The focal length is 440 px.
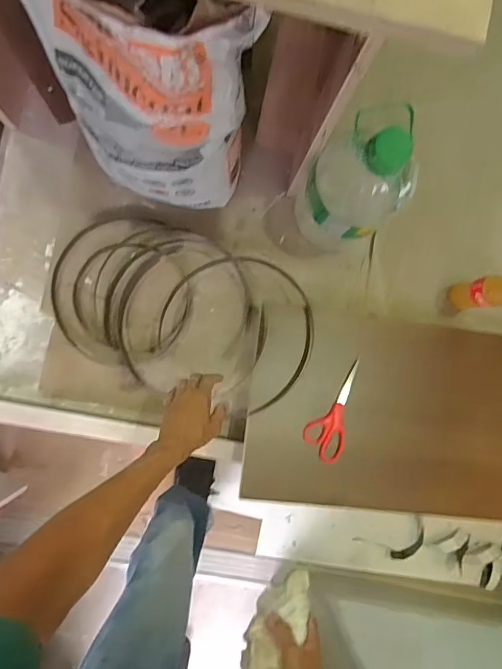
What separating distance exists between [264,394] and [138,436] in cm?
23.5

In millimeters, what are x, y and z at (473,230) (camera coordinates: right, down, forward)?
(460, -215, 913)

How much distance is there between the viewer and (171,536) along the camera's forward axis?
739mm

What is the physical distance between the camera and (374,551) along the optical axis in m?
1.212

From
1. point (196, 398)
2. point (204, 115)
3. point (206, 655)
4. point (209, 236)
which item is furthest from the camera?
point (206, 655)

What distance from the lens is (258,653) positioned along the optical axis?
55.8 cm

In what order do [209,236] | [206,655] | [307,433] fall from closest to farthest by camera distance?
[307,433] → [209,236] → [206,655]

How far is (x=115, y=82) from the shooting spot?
45.8 cm

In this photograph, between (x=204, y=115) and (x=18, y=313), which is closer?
(x=204, y=115)

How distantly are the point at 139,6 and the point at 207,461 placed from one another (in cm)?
95.9

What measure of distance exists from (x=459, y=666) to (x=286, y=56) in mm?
1107

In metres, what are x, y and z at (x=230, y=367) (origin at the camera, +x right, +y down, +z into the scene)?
(-0.038, 0.060, 0.817)

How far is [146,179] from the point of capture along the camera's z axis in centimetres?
65.9

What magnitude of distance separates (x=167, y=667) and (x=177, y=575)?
0.148 m

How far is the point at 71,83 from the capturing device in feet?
1.720

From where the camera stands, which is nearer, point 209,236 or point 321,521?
point 209,236

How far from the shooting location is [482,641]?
47.80 inches

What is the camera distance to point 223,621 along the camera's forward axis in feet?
3.900

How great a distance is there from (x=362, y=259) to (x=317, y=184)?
9.36 inches

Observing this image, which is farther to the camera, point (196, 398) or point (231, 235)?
point (231, 235)

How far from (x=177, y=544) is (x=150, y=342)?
1.135ft

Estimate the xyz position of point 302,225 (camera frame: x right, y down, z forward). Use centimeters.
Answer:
(9.5, -20.4, 82.6)

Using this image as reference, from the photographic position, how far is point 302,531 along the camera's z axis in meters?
1.200
